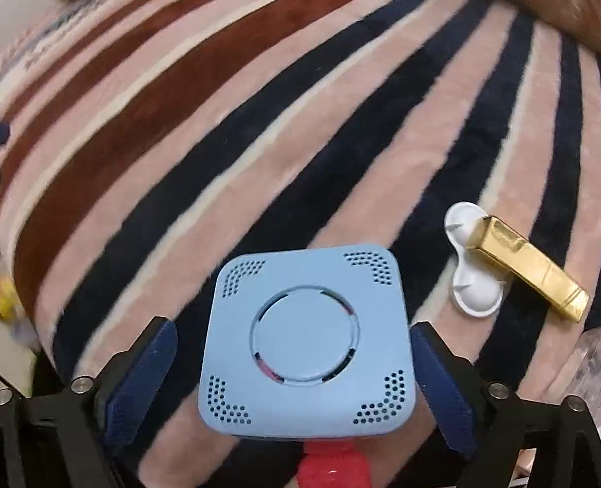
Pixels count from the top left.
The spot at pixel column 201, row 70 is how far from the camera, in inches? 8.8 inches.
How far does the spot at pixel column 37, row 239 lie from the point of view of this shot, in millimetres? 178 millimetres.
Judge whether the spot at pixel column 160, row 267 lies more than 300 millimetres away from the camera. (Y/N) N.
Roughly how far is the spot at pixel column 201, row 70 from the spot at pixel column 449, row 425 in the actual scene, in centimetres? 27.9 centimetres.
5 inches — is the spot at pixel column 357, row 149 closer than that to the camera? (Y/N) N.
